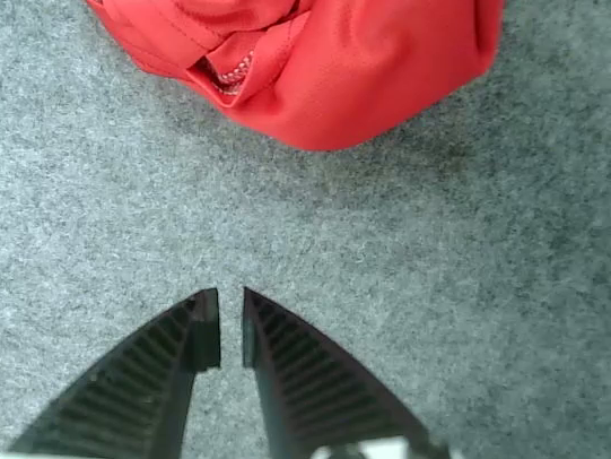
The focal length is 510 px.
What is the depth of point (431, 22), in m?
0.14
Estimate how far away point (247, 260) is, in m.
0.22
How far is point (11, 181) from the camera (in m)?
0.22
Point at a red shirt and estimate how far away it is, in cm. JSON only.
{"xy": [317, 25], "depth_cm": 15.4}
